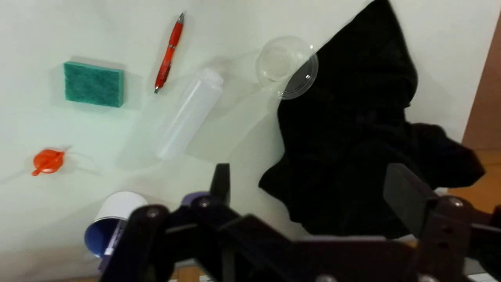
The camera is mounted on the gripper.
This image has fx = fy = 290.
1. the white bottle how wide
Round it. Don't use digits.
five centimetres
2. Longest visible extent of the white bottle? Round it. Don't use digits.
eighteen centimetres
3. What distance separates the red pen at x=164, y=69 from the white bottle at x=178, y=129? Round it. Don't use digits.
ten centimetres
